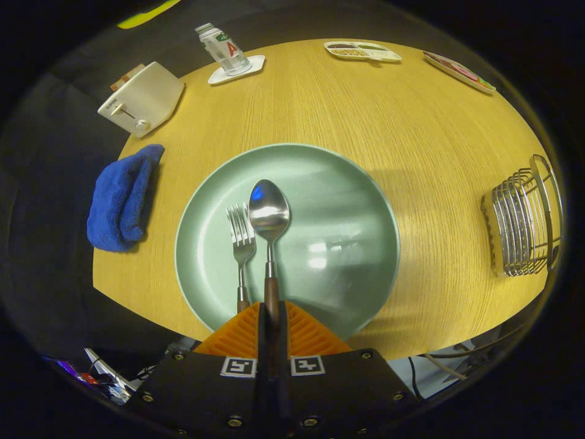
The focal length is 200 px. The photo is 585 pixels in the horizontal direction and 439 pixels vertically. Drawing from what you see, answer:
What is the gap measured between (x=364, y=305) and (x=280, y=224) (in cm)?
10.7

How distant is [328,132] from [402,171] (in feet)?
0.331

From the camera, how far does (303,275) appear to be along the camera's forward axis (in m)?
0.167

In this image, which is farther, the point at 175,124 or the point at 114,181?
the point at 175,124

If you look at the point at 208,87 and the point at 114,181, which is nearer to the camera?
the point at 114,181

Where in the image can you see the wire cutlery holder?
(525, 222)

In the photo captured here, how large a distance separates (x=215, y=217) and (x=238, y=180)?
0.052 meters

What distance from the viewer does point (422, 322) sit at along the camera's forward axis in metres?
0.134

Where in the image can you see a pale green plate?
[343, 200]

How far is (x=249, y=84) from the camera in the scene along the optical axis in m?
0.301

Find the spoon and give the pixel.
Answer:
(270, 213)

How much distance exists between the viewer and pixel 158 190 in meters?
0.266

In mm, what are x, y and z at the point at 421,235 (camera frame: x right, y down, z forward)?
(122, 16, 160)

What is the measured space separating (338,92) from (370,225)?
0.239m

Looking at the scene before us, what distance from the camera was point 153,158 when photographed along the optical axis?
267 mm

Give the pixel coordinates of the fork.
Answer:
(241,240)

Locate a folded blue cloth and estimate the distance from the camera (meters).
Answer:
[124, 198], 0.205 meters

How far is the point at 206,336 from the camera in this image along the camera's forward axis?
17.6 centimetres

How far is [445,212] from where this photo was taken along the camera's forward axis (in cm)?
15.9

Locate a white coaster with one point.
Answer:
[225, 77]

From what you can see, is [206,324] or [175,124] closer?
[206,324]

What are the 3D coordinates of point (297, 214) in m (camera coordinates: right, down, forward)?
(0.004, -0.006, 0.185)

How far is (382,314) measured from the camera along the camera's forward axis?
14.8cm
